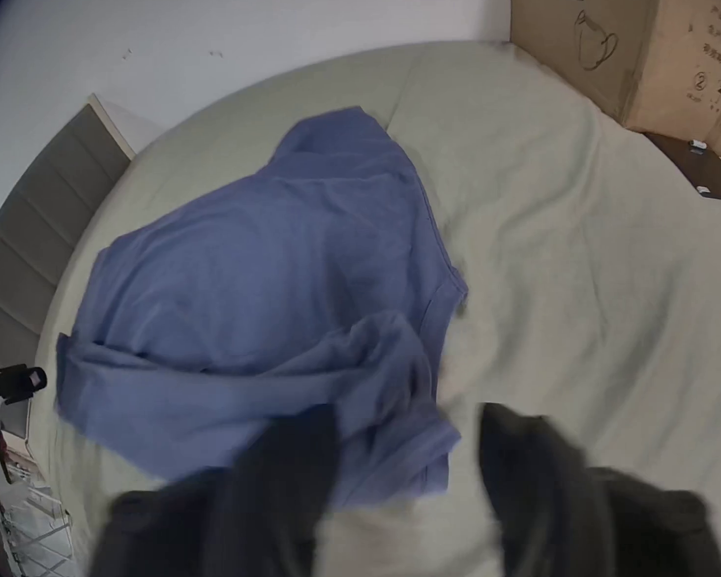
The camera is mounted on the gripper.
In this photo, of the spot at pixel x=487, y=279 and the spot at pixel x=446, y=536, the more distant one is the spot at pixel x=487, y=279.
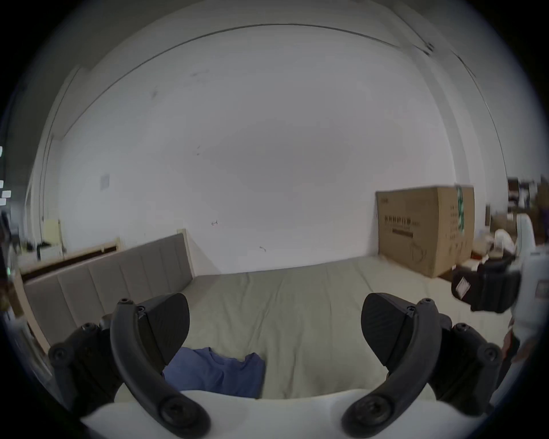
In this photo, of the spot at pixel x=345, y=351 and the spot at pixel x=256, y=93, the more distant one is the spot at pixel x=256, y=93.
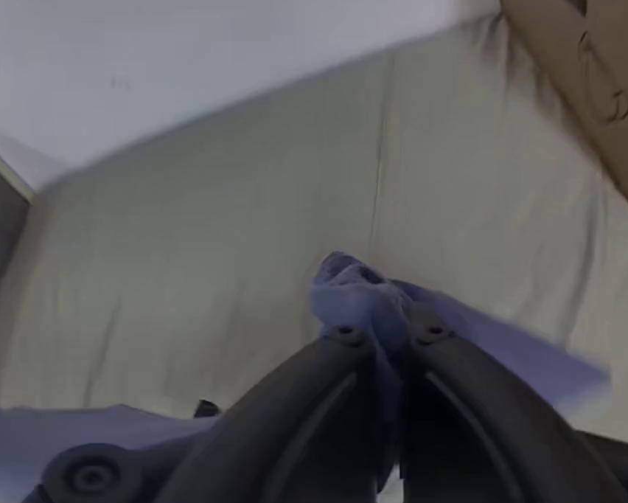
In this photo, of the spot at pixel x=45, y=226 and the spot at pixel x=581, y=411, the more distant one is the spot at pixel x=45, y=226.
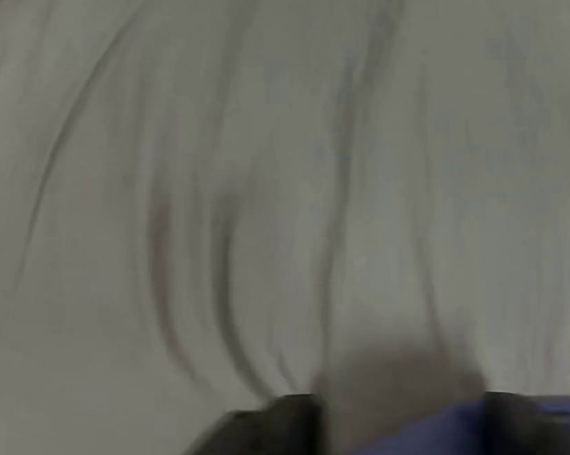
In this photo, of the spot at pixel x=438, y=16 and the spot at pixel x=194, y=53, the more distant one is the spot at pixel x=194, y=53.
